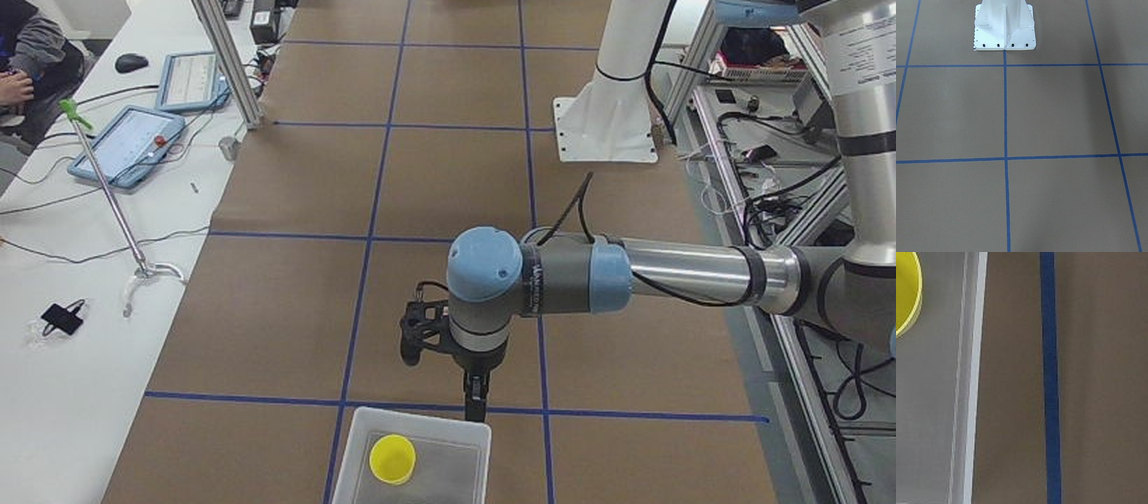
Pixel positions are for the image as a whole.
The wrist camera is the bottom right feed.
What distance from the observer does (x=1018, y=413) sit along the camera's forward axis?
0.388 metres

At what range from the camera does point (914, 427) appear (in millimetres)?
384

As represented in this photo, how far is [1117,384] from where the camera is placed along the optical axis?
1.285 ft

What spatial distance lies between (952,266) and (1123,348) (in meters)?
0.131

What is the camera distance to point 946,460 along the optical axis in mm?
385

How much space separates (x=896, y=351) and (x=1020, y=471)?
0.121m

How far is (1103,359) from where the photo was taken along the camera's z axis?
39.1 cm

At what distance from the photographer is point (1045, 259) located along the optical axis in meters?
0.388

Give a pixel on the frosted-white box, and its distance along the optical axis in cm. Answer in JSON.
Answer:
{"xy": [975, 325], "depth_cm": 29.1}

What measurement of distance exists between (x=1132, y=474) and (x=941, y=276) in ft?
0.625

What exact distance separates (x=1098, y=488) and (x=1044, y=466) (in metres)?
0.040

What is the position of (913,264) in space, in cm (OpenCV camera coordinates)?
(-6.5, -6.8, 32.6)

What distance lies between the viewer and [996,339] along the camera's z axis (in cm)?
38.7

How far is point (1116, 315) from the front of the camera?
39.1cm

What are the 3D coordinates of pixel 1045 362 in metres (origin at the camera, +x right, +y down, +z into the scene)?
(0.016, -0.011, 0.389)
